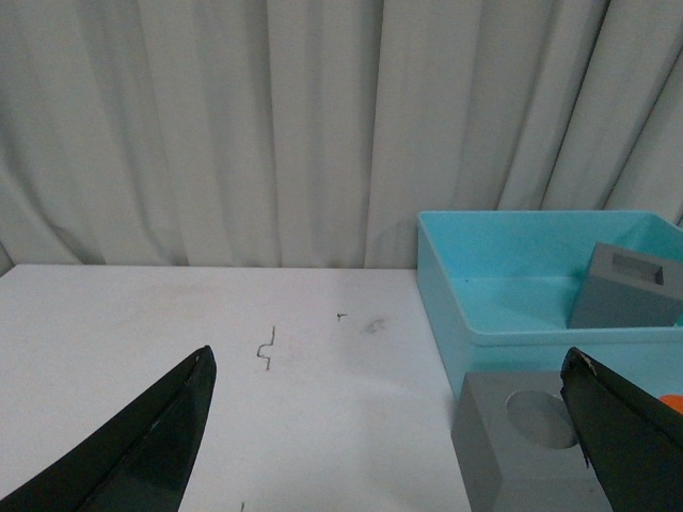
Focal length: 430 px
> At what distance from the camera does pixel (72,488) appear? Tell me briefly.
Estimated at 6.0 cm.
> At what distance from the camera does pixel (652,462) appear? Tell me briefly.
Estimated at 7.5 cm.
> At what distance from the camera does pixel (232,280) appear? Tell me briefly.
Estimated at 58.5 cm.
> At what distance from the camera does pixel (335,452) appear? Tell me briefly.
Estimated at 36.3 cm.
